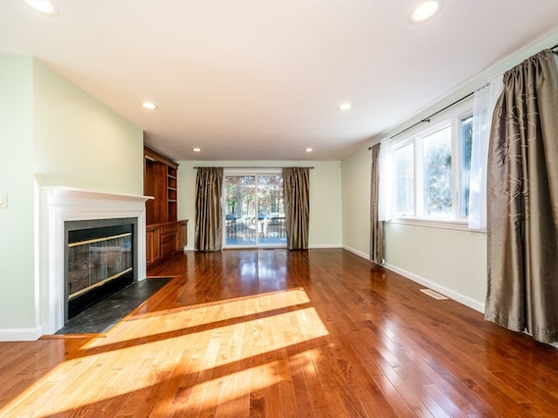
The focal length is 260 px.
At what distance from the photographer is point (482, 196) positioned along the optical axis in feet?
8.06

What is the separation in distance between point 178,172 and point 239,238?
2322mm

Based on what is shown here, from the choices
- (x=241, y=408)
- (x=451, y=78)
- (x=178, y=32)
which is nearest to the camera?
(x=241, y=408)

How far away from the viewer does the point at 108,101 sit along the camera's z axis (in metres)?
2.86

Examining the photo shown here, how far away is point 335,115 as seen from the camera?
3.46 meters

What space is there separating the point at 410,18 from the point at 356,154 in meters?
4.20

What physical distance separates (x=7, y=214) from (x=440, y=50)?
12.2ft

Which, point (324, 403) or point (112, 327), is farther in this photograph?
point (112, 327)

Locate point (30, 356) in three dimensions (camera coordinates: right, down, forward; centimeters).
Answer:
(-180, 108, 179)

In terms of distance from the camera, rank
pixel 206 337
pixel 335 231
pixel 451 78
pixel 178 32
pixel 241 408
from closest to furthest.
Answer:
pixel 241 408
pixel 178 32
pixel 206 337
pixel 451 78
pixel 335 231

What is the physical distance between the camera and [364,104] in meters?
3.14

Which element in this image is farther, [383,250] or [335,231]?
[335,231]

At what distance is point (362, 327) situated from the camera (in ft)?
7.51

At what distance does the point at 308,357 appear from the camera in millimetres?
1819

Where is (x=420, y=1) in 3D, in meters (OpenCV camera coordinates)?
(0.84, -1.25, 1.57)

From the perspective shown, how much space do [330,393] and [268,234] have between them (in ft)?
18.0

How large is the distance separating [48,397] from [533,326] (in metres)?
3.23

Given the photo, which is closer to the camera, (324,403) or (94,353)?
(324,403)

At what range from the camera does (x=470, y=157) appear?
284cm

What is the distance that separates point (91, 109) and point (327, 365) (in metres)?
3.35

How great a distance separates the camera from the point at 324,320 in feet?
7.97

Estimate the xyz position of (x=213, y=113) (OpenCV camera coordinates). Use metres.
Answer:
(-0.85, -1.23, 3.25)

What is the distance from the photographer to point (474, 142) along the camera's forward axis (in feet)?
8.24
